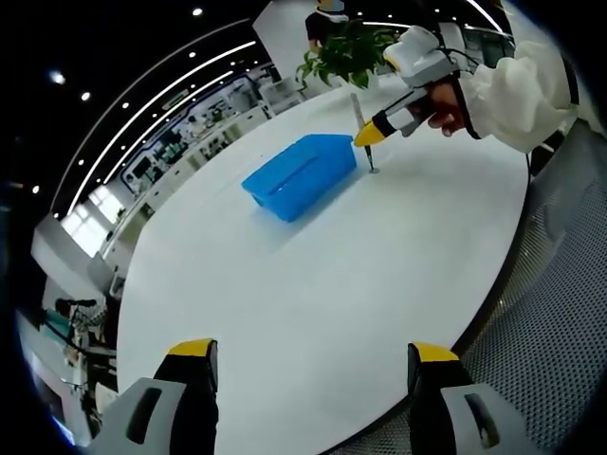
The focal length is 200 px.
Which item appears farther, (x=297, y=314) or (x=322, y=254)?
(x=322, y=254)

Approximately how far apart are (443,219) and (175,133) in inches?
223.57

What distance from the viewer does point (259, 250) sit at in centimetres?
27.1

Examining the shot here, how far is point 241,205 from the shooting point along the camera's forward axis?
14.89 inches

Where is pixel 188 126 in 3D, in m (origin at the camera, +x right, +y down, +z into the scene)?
(-3.192, -3.013, 3.580)

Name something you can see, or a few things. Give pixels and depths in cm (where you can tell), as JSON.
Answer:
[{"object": "potted plant", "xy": [346, 52]}, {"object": "container", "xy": [303, 172], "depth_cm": 25.2}]

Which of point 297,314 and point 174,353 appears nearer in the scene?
point 174,353

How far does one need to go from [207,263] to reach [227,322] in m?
0.13

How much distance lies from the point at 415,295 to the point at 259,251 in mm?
204

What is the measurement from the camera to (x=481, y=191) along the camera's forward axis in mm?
187

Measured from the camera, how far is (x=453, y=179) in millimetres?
215

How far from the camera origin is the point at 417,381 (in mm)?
66

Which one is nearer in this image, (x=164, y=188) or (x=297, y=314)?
(x=297, y=314)

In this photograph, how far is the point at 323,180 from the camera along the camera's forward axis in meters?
0.28

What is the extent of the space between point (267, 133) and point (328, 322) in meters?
0.77

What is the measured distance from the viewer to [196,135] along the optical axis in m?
3.81

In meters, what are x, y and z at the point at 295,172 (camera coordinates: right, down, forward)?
(-0.039, -0.139, 0.359)

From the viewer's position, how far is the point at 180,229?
1.506 ft
